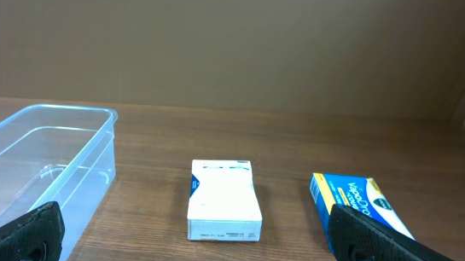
1. Is the white Panadol box @ (223, 214) located right or left of the gripper in the camera view?
(A) left (B) right
(B) right
2. in the image, relative to the container @ (37, 161), is the white Panadol box @ (223, 214) left or right?
(A) right (B) left
(A) right
3. Vertically in the image, from the white Panadol box @ (223, 214) to the container @ (37, 161): up or down?
(A) up (B) down
(A) up
4. Will moving the gripper forward by 20 cm overshoot the white Panadol box @ (223, 214) at the fingertips?
(A) Yes (B) No
(A) Yes
5. Is 60 cm of forward travel too little to carry the fingertips to the point where they line up with the container @ (37, 161)?
(A) Yes (B) No
(B) No
